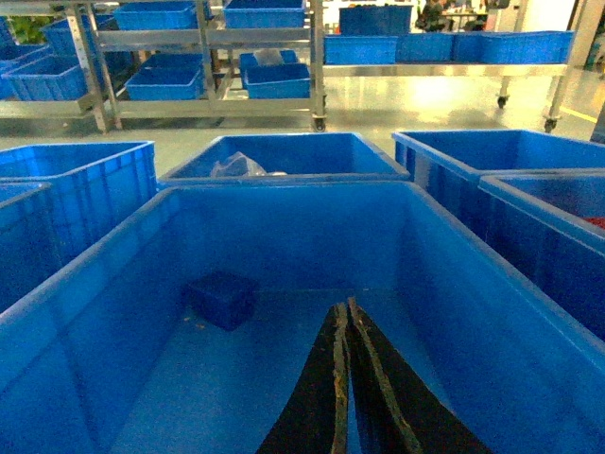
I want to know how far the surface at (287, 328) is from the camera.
~46.3 cm

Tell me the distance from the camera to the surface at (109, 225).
~69.7 cm

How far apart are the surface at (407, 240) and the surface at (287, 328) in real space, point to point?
~18.2 cm

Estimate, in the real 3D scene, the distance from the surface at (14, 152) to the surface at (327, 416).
~108.0 cm

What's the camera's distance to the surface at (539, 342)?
~21.5 cm

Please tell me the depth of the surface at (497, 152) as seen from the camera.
~96.3 cm

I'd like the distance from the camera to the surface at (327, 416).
~6.5 cm

